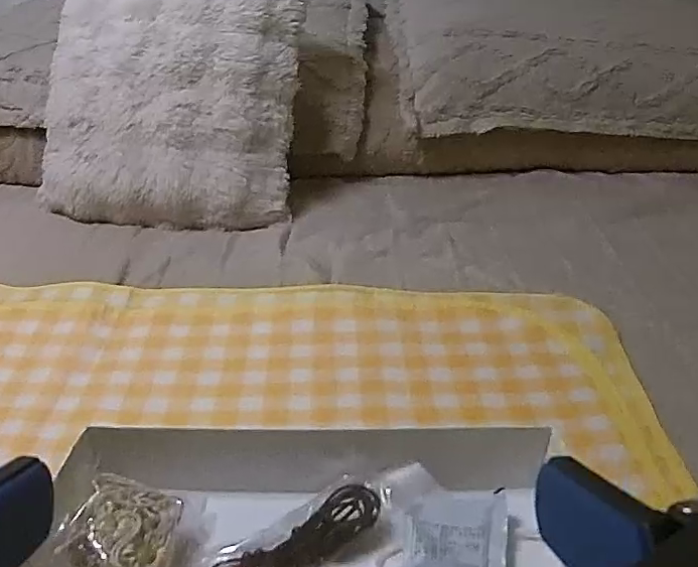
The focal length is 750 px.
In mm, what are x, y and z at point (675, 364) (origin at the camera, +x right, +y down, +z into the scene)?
(293, 72, 626)

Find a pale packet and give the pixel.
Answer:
(451, 551)

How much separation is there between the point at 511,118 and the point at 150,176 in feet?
1.669

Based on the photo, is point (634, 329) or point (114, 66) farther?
point (114, 66)

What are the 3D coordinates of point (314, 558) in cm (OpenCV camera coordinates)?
(-1.8, 15.9, 41.4)

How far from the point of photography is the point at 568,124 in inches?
41.09

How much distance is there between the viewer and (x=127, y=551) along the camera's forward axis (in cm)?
38.6

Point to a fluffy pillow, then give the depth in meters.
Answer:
[174,93], 0.895 meters

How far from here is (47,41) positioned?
104.5 centimetres

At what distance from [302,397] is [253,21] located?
20.91 inches

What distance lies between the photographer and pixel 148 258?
2.747 feet

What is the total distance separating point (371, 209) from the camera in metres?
0.974

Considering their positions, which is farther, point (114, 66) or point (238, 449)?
point (114, 66)

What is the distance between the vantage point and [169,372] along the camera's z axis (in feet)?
2.044

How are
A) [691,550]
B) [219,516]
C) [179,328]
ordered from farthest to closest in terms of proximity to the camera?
[179,328] → [219,516] → [691,550]

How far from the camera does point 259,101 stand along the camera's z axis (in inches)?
35.69

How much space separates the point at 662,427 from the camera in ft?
1.795

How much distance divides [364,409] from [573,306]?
261mm

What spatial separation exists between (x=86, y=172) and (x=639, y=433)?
0.728 meters
